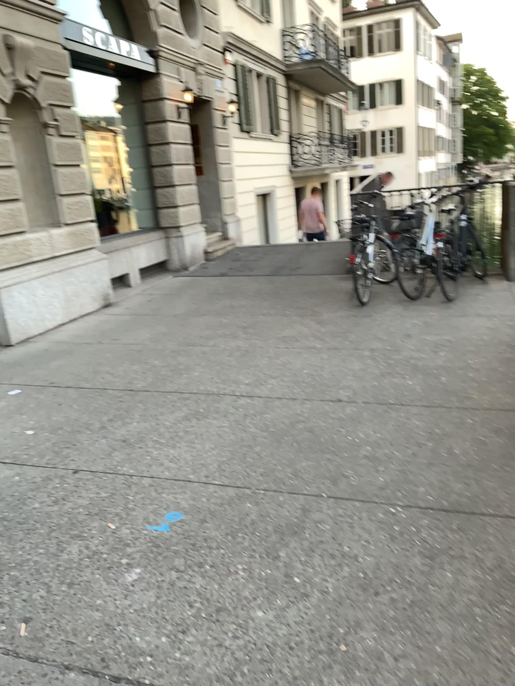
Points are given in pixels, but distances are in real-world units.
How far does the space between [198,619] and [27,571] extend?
0.77 metres

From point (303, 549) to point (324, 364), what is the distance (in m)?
2.23

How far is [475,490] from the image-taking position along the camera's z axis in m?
2.61

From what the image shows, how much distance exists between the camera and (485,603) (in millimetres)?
1954

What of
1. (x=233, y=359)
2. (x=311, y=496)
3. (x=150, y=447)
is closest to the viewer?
(x=311, y=496)

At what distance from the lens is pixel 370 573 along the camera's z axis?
212cm

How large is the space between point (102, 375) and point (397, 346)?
93.9 inches

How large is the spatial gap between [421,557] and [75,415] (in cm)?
244

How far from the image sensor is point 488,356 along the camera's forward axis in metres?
4.31

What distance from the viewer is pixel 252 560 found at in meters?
2.24

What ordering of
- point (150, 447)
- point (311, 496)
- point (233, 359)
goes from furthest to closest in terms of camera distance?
point (233, 359) > point (150, 447) > point (311, 496)

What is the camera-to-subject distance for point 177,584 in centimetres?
213

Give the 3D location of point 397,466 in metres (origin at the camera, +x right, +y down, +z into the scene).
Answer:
(0.69, 0.62, 2.86)

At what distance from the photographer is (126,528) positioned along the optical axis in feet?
8.17

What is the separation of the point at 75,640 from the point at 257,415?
6.12 feet

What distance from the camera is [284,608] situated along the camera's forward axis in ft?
6.51

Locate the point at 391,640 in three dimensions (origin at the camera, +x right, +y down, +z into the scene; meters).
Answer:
(0.42, 0.95, 1.82)

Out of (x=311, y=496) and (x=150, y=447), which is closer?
(x=311, y=496)

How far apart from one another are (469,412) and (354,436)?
75 cm

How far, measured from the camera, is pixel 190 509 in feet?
8.54

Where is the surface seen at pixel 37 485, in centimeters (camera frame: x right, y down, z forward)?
(-112, 73, 290)
